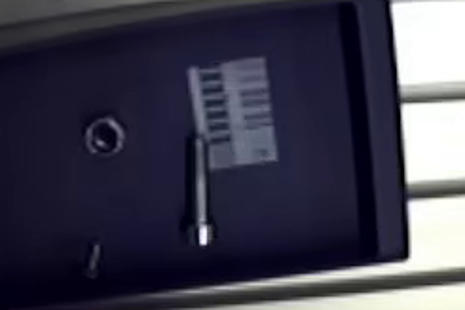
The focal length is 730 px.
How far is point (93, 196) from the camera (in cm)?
35.3
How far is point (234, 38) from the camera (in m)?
0.32
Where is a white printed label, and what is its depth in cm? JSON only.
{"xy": [226, 84], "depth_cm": 33.1}
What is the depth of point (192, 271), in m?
0.36
